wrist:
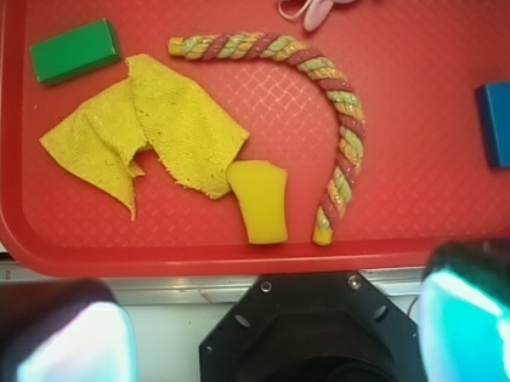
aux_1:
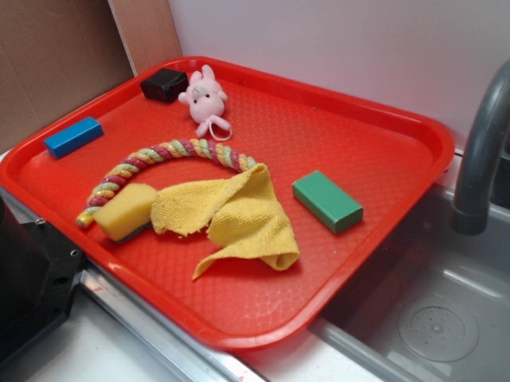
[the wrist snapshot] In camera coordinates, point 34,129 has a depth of 11.4 in.
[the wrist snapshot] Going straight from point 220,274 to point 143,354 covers 3.2 in.
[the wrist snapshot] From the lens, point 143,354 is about 11.3 in away.
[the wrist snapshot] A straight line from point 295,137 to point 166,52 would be 4.4 in long.
